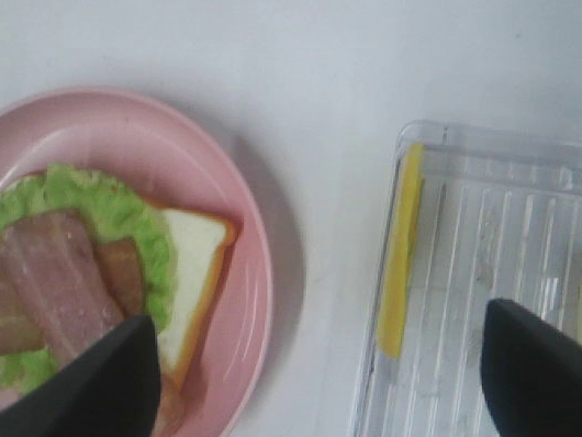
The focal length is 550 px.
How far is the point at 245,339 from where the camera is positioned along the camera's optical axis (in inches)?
11.18

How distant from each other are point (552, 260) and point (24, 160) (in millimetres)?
288

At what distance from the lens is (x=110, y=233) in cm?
28.0

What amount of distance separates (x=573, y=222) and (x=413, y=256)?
8.1 centimetres

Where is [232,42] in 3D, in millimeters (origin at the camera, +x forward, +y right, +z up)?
(306, -33, 98)

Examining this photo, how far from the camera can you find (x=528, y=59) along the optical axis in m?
0.280

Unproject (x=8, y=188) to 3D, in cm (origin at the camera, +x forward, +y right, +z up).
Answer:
(30.1, -15.1, 1.6)

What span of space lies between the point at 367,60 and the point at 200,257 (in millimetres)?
137

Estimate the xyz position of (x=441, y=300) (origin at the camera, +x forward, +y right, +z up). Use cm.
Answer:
(28.3, 7.8, -4.2)

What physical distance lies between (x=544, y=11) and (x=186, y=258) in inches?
8.77

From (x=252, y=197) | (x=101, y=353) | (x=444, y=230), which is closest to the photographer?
(x=101, y=353)

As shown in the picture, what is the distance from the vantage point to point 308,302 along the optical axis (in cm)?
29.4

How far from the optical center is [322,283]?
293 millimetres

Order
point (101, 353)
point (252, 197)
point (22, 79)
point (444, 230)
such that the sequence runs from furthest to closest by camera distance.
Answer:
point (22, 79) → point (444, 230) → point (252, 197) → point (101, 353)

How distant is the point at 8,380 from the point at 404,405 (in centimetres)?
20.1

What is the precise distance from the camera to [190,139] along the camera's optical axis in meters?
0.285

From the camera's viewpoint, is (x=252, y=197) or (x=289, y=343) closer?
(x=252, y=197)

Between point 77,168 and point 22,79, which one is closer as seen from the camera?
point 77,168

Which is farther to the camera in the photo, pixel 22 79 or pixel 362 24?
pixel 22 79

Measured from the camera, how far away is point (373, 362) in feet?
0.940

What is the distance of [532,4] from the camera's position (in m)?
0.279

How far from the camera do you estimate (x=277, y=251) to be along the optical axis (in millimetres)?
298

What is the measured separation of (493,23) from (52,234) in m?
0.251
